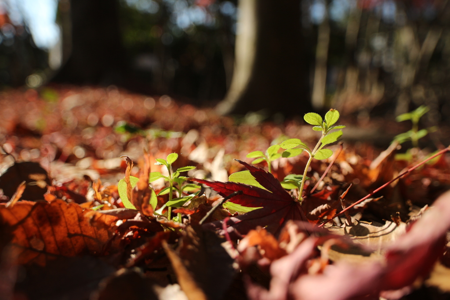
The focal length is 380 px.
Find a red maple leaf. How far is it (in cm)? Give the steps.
Position in the image: (257, 198)
Endpoints: (192, 179), (303, 211)
Size in the image = √((303 - 192)² + (211 - 179)²) = 116 px
True size ≈ 5.8 cm
Depth = focal length · true size / size in the image = 380 · 5.8 / 116 = 19.0 cm
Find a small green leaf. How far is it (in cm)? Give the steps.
Position in the image: (237, 207)
Endpoints: (222, 205), (262, 207)
Size in the image = √((262 - 222)² + (207 - 205)²) = 40 px
True size ≈ 2.0 cm
Depth = focal length · true size / size in the image = 380 · 2.0 / 40 = 19.0 cm
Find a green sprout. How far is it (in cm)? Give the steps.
Position in the image: (317, 150)
Endpoints: (287, 186), (335, 109)
Size in the image = √((335 - 287)² + (186 - 109)²) = 91 px
True size ≈ 4.7 cm
Depth = focal length · true size / size in the image = 380 · 4.7 / 91 = 19.6 cm
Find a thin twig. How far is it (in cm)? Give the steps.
Position in the image: (327, 169)
Endpoints: (311, 193), (342, 146)
Size in the image = √((342 - 311)² + (193 - 146)²) = 56 px
True size ≈ 3.3 cm
Depth = focal length · true size / size in the image = 380 · 3.3 / 56 = 22.4 cm
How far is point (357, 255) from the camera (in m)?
0.165
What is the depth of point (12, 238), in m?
0.163
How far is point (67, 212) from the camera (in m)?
0.179
